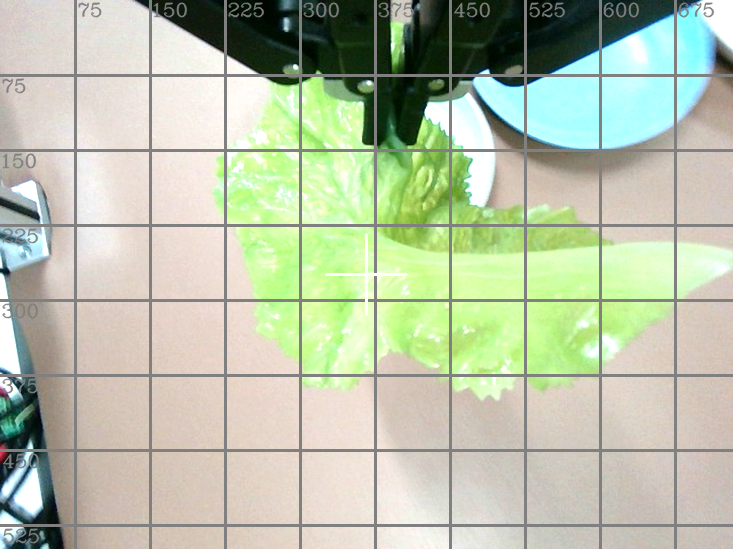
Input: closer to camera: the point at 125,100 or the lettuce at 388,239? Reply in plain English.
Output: The lettuce at 388,239 is nearer the lens.
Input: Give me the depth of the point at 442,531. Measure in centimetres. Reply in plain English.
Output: 33.3 centimetres or so.
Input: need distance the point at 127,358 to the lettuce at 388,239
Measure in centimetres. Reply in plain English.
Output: approx 34.0 centimetres
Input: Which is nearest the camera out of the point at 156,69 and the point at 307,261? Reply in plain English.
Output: The point at 307,261 is nearer.
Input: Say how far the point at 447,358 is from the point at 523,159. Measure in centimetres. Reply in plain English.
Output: About 30.3 centimetres.
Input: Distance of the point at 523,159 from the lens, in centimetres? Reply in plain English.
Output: It's 38.5 centimetres away.
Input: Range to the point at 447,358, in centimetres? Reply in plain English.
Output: Close to 13.2 centimetres.
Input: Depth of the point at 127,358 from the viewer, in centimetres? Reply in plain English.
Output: The point at 127,358 sits about 38.7 centimetres away.
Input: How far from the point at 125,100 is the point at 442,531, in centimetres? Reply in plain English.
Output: About 48.6 centimetres.
